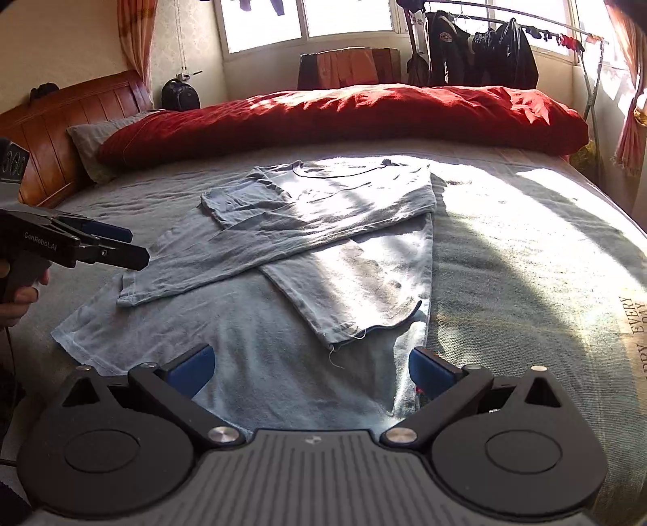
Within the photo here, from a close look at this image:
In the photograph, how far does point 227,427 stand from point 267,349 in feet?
0.524

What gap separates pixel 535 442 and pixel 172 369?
0.109 m

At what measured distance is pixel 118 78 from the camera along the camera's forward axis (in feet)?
3.869

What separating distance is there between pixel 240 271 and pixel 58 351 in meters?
0.237

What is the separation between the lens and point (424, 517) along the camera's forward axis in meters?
0.034

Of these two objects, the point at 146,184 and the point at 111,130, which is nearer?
the point at 146,184

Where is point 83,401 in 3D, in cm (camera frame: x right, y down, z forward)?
(-6.7, 3.6, 6.4)

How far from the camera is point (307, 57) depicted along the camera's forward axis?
5.181 feet

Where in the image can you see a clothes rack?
[590,100]

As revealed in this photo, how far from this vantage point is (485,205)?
0.367m

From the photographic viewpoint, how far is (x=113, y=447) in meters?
0.044

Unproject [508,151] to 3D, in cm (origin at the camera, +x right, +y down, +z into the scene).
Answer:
(50.3, -32.7, 60.6)

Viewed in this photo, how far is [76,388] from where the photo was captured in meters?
0.063

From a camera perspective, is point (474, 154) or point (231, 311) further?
point (474, 154)

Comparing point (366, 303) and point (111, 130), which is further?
point (111, 130)

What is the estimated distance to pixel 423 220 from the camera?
328mm

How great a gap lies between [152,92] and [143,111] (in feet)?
0.591

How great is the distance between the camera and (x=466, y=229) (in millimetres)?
314
